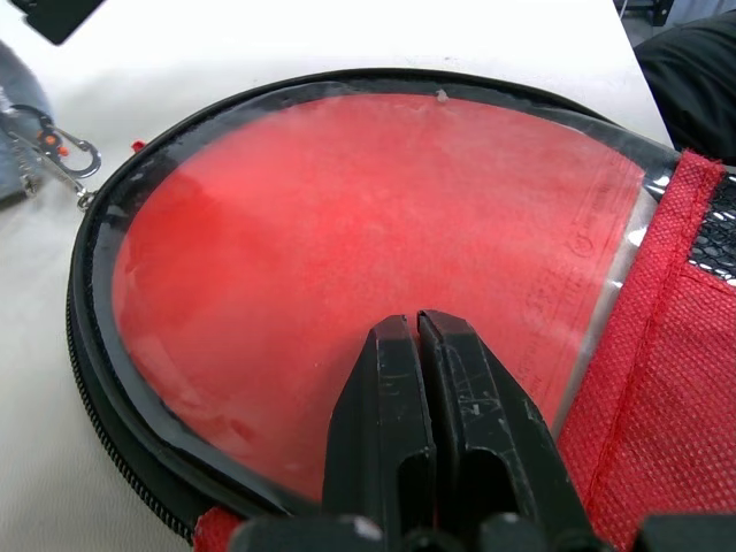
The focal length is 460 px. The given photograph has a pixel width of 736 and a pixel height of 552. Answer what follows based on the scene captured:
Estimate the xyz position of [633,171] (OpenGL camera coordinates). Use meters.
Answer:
(0.084, 0.034, -0.143)

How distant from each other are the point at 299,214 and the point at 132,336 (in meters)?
0.06

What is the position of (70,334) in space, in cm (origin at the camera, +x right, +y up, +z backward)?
(-7.2, -1.3, -10.9)

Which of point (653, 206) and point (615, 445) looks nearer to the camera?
point (615, 445)

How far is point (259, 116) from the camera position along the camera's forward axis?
0.17m

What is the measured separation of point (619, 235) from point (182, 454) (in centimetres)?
12.4

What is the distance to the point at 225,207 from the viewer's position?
14.0 cm

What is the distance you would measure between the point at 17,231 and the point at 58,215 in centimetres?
1.4

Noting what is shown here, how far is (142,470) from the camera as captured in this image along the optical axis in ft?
0.29

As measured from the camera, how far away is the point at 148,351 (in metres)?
0.11

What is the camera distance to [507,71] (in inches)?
8.94

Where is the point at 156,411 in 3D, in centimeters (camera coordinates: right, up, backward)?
(-4.5, -2.8, -9.7)

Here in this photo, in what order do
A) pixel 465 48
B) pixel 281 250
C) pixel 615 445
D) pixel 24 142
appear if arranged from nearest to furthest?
pixel 615 445, pixel 281 250, pixel 24 142, pixel 465 48

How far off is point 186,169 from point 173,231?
30mm

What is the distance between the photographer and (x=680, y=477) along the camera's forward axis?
85 millimetres

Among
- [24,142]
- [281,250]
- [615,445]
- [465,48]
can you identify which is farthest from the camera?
[465,48]

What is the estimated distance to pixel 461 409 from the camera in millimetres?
64

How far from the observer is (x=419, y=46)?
9.82 inches

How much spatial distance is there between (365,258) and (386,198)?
0.03 metres

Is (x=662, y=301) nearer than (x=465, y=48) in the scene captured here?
Yes

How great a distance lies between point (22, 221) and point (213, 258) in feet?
0.31

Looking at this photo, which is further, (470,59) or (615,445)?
(470,59)

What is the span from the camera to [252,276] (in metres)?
0.12
